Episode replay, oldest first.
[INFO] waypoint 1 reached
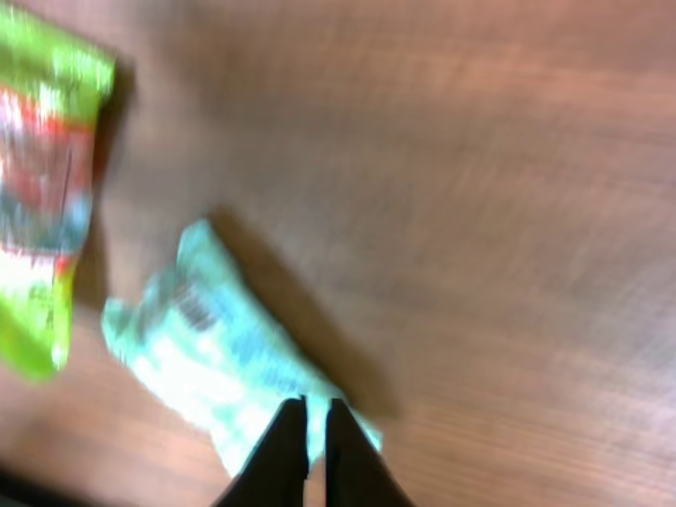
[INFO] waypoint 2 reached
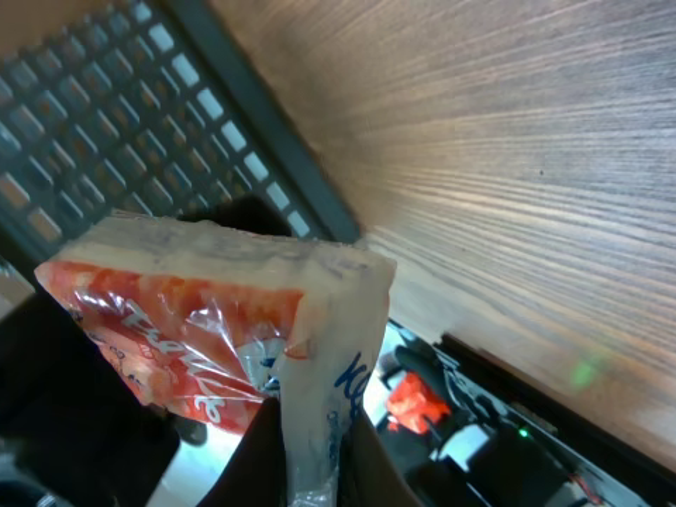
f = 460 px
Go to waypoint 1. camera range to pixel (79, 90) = 171 mm.
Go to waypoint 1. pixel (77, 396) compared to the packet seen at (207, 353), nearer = The packet seen at (207, 353).
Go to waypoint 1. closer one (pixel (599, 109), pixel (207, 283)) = Pixel (599, 109).
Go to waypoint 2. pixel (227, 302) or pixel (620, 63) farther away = Pixel (620, 63).
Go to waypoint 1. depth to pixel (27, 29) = 170 mm.
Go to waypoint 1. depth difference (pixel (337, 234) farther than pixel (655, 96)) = 50 mm.
